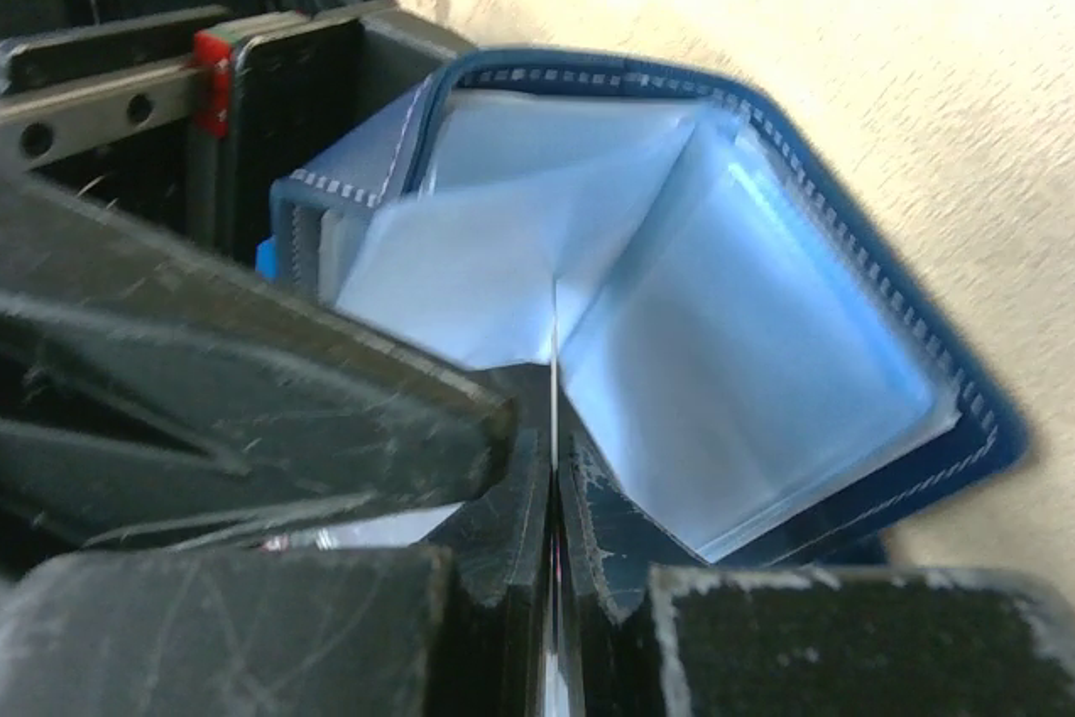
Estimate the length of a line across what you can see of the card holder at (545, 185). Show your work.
Real size ~ 12.1 cm
Opposite edges: (395, 103), (967, 483)
Size in pixels = sqrt((967 - 395)**2 + (483 - 103)**2) = 687 px
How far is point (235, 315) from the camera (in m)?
0.081
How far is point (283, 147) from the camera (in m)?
0.160
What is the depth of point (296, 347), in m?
0.080
